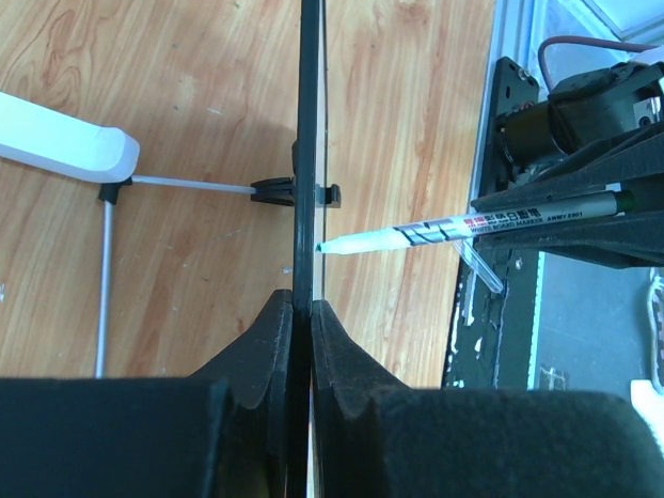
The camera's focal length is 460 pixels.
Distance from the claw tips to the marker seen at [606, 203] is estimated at 128 millimeters.
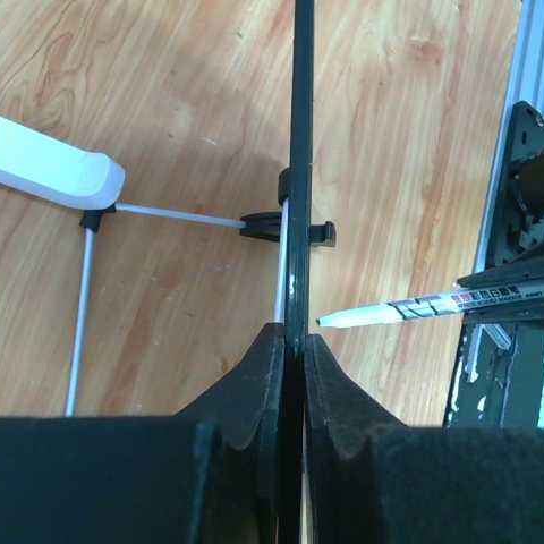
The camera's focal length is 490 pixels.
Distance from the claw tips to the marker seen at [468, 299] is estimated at 107 millimeters.
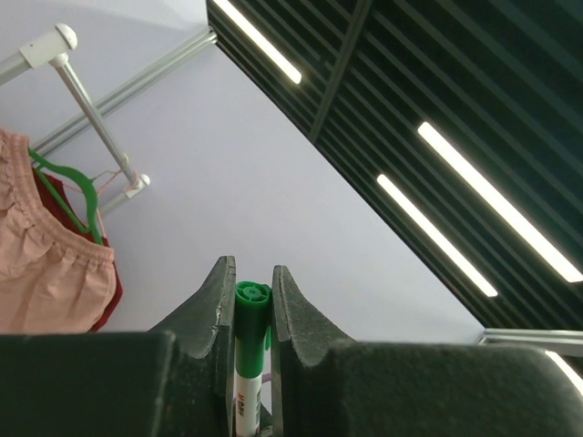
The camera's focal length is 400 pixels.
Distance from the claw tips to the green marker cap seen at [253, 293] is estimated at 21 millimeters.
